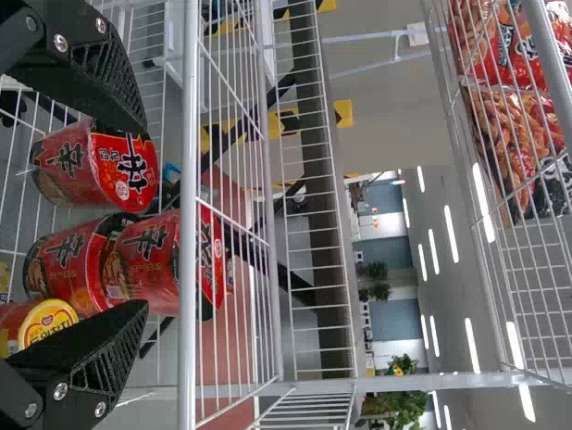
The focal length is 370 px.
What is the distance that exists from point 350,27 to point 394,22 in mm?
208

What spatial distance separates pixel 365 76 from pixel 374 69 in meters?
0.050

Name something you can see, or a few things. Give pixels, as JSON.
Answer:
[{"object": "yellow lid", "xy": [48, 320]}]

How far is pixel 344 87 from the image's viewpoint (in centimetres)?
166.4

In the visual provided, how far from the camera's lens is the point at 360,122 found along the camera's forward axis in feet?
5.529

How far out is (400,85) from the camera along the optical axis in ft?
5.248

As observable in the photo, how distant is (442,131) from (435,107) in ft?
0.769

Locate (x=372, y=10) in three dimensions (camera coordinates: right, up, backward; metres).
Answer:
(0.420, 0.994, -1.755)

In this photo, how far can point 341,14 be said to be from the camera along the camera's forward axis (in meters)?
1.798

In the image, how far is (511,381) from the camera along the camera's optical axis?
404 mm

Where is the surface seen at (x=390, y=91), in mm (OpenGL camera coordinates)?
(461, 549, -1608)

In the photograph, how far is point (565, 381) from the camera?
39.6cm

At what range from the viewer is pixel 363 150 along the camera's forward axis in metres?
1.918

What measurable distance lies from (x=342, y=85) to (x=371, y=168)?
0.606m

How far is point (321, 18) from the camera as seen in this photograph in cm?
182.7
